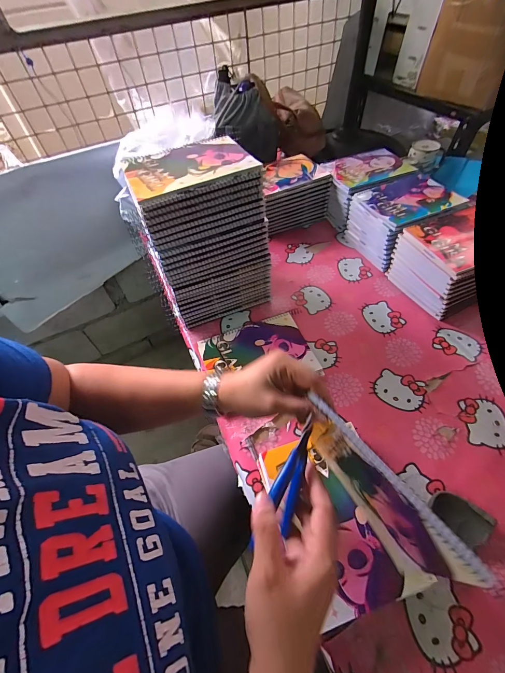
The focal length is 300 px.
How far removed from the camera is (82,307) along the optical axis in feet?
3.807

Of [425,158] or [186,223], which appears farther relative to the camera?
[425,158]

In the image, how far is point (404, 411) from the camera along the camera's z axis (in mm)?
496

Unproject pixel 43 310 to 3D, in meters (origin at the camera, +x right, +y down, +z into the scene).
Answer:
(-0.704, -0.087, 1.001)

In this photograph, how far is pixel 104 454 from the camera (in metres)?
0.251

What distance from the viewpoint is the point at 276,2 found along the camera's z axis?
33.85 inches

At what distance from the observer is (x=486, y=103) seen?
77.3cm

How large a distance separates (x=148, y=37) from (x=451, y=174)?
3.006 feet

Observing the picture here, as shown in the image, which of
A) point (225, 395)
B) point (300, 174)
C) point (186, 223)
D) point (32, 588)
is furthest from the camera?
point (300, 174)

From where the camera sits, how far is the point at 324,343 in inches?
23.15

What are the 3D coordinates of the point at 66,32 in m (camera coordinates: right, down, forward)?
(-0.432, -0.705, 0.687)

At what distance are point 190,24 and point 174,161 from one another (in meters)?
0.641

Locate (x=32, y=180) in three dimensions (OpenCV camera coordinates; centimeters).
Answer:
(-61.8, -44.0, 83.4)

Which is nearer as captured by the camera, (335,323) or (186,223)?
(186,223)

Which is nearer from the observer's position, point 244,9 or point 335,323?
point 335,323

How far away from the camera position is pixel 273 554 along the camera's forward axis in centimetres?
23.0

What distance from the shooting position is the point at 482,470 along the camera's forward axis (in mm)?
433

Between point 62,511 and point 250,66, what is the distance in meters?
1.222

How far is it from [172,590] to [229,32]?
4.120ft

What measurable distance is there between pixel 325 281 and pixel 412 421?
34.9 centimetres

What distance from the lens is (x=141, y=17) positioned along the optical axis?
2.421 feet

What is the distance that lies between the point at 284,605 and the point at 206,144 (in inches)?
24.24

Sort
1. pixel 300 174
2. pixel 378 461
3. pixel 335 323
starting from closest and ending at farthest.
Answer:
pixel 378 461 < pixel 335 323 < pixel 300 174
